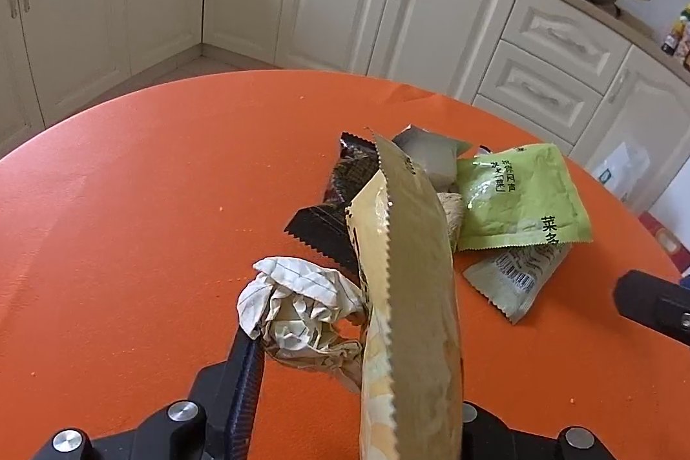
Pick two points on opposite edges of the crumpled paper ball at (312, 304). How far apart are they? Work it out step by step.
Actual span ≈ 2.8 cm
Endpoints: (289, 367), (327, 267)
Span in pixels = √((327 − 289)² + (367 − 267)²) = 107 px
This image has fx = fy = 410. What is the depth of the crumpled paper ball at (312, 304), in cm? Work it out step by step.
Depth = focal length × actual span ÷ span in pixels = 410 × 2.8 ÷ 107 = 10.7 cm
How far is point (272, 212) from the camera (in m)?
0.251
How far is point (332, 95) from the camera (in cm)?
35.7
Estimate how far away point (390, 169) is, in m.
0.099
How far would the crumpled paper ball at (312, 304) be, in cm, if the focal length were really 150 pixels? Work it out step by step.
Depth = focal length × actual span ÷ span in pixels = 150 × 2.8 ÷ 107 = 3.9 cm
